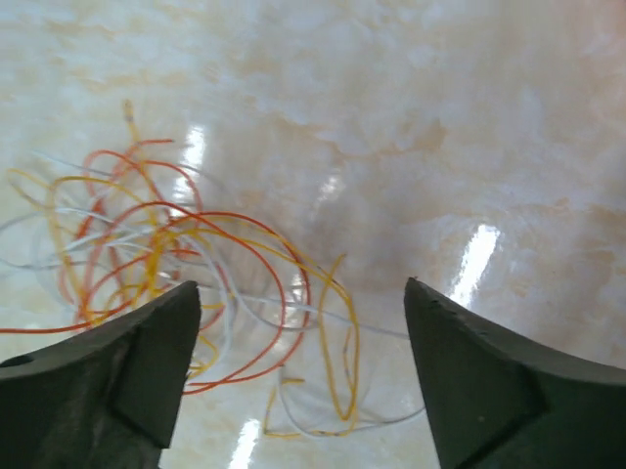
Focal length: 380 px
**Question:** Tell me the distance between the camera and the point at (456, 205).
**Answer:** 21.6 centimetres

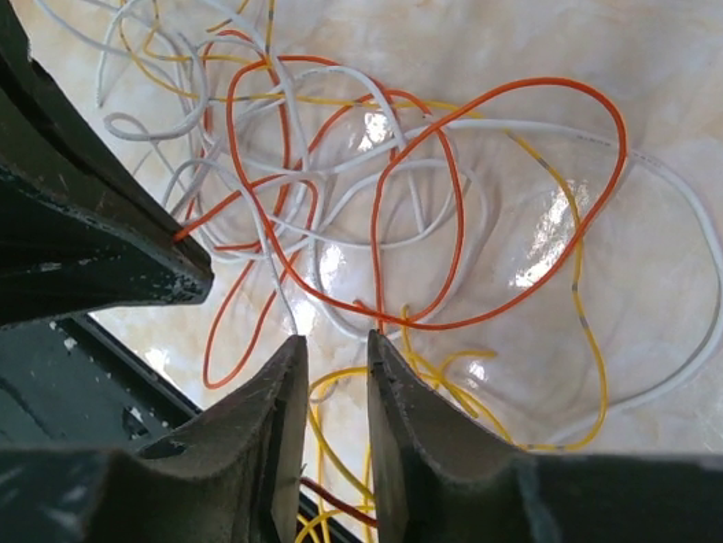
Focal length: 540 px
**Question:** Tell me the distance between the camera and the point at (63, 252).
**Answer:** 14.1 centimetres

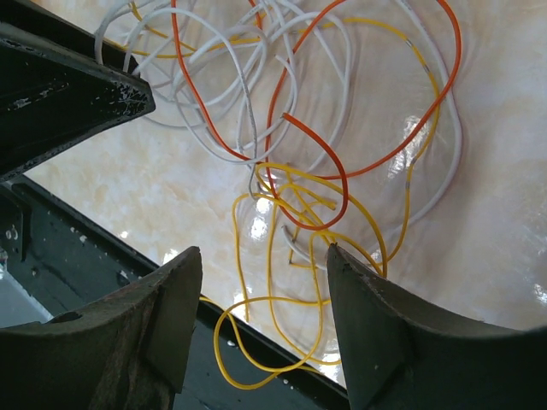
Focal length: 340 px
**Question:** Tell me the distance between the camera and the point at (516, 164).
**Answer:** 13.7 centimetres

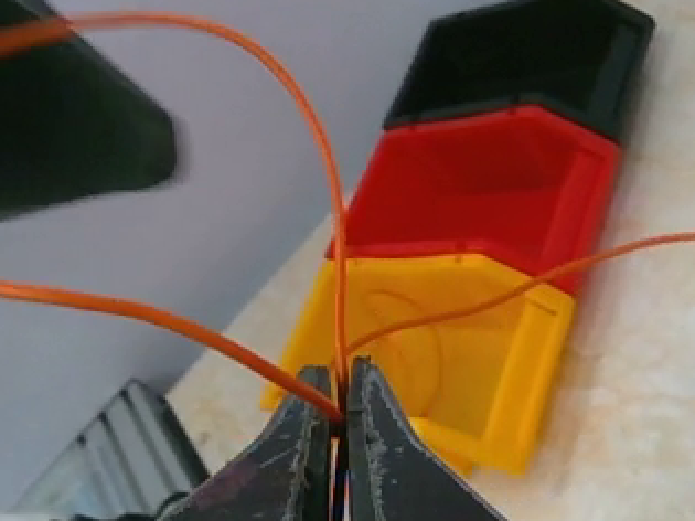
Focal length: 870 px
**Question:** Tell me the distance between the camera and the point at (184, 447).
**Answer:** 73.7 centimetres

